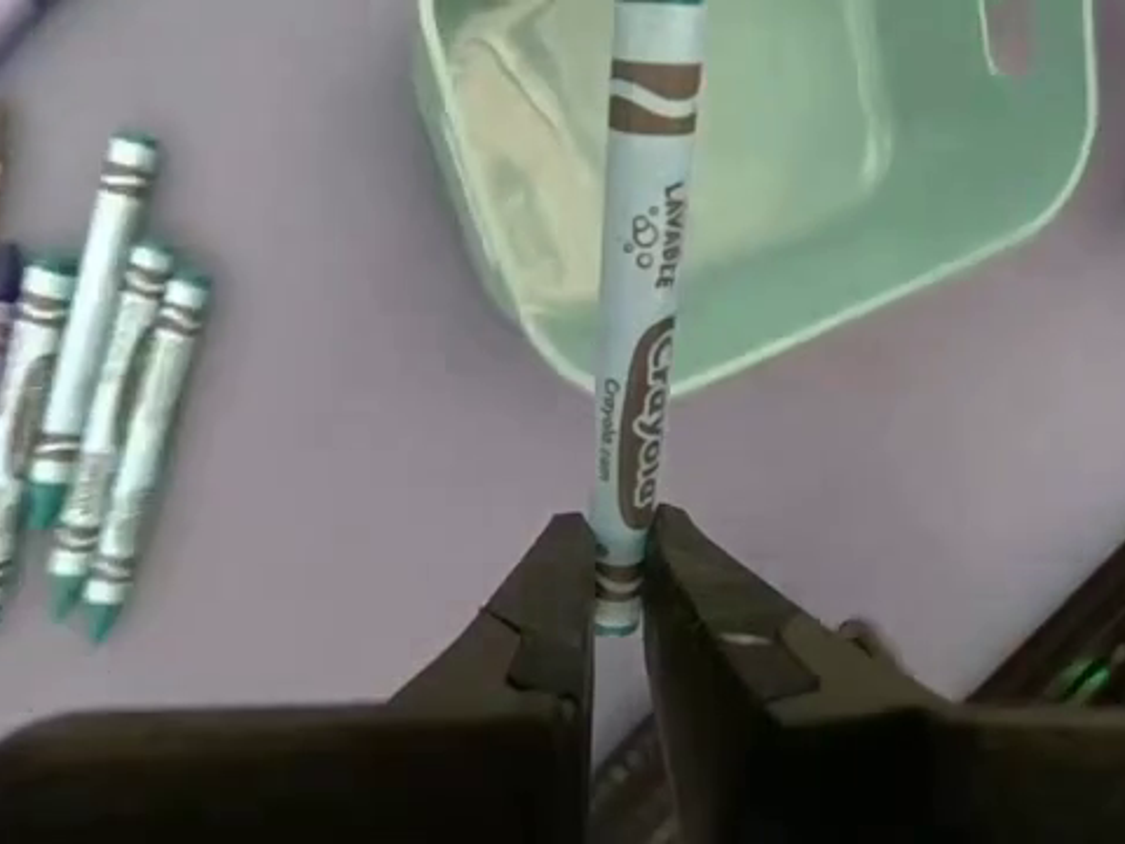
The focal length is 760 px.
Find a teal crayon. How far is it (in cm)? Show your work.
Pixel: (186, 301)
Edge pixels: (93, 638), (192, 274)
Size in the image = √((192 − 93)² + (638 − 274)²) = 377 px
Physical size ≈ 9.1 cm
Depth = focal length × physical size / size in the image = 760 × 9.1 / 377 = 18.3 cm
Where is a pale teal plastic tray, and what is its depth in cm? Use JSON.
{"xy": [898, 120], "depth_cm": 22.4}
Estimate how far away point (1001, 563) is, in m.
0.291
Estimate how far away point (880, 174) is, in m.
0.228
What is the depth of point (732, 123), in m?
0.212
